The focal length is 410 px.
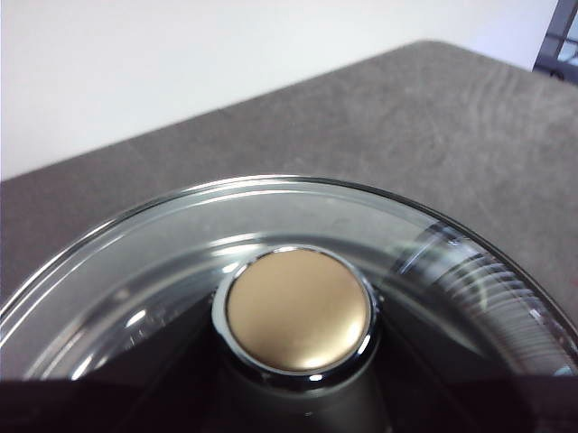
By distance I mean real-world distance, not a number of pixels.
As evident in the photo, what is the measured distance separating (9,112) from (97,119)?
0.335 feet

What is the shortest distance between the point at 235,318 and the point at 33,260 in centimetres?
41.9

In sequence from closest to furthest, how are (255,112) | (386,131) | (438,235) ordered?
1. (438,235)
2. (386,131)
3. (255,112)

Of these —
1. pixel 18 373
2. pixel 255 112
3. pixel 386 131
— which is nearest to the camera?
pixel 18 373

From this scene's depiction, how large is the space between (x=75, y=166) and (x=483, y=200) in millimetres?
526

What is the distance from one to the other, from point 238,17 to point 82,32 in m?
0.217

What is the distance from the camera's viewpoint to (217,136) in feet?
1.980

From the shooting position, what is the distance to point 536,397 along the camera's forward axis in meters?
0.057

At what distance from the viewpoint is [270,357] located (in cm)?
9.5

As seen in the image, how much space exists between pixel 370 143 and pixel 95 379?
545 mm

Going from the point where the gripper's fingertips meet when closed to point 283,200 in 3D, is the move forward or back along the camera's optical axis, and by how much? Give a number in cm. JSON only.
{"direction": "forward", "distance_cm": 5.6}

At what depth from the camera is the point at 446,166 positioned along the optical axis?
0.543 metres

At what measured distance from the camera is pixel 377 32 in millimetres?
800

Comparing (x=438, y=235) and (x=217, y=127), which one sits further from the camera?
(x=217, y=127)

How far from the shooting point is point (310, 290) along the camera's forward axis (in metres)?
0.107

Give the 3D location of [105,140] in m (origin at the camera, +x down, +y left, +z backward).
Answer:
(-0.109, 0.270, -0.584)

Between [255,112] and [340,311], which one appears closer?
[340,311]

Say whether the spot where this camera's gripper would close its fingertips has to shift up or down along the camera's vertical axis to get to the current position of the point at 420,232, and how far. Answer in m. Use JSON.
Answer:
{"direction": "up", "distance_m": 0.020}

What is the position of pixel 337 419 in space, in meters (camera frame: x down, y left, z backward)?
(0.051, -0.010, -0.103)

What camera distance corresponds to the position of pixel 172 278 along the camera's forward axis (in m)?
0.169

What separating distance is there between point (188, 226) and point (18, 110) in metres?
0.448

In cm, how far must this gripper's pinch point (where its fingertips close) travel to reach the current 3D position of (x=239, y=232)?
5.8

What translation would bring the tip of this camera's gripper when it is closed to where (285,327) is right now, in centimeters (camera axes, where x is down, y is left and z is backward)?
(0.0, 0.2, 3.3)

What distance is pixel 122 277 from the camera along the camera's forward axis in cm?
16.4

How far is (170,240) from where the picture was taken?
6.89 inches

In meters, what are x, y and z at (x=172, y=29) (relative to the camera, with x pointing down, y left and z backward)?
(-0.254, 0.167, -0.556)

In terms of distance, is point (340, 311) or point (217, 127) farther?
point (217, 127)
